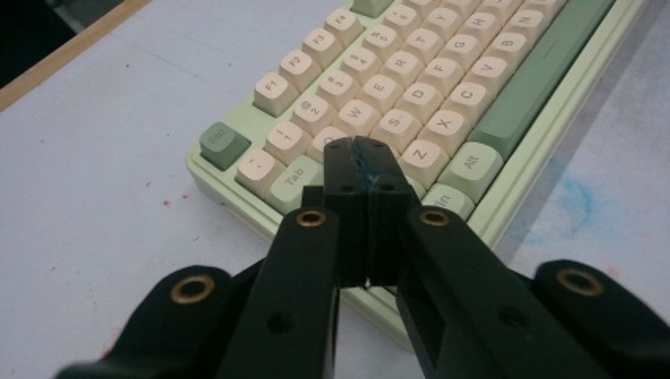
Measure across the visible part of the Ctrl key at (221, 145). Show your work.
Real size ≈ 1.9 cm
Edges: (209, 162), (233, 130)
Size in the image = √((233 - 209)² + (162 - 130)²) = 40 px
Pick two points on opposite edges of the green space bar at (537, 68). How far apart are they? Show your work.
Real size ≈ 1.7 cm
Edges: (526, 60), (558, 83)
Size in the image = √((558 - 526)² + (83 - 60)²) = 39 px
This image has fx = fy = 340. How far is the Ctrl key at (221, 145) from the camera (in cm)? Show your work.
Distance from the camera = focal length · real size / size in the image = 340 · 1.9 / 40 = 16.1 cm
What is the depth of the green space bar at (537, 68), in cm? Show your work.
Distance from the camera = focal length · real size / size in the image = 340 · 1.7 / 39 = 14.8 cm
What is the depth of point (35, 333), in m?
0.172
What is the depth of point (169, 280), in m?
0.064
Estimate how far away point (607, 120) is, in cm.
16.1
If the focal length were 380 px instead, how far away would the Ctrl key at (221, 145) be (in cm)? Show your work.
Distance from the camera = focal length · real size / size in the image = 380 · 1.9 / 40 = 18.1 cm
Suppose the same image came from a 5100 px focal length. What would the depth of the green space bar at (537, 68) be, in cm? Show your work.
Distance from the camera = focal length · real size / size in the image = 5100 · 1.7 / 39 = 222.3 cm
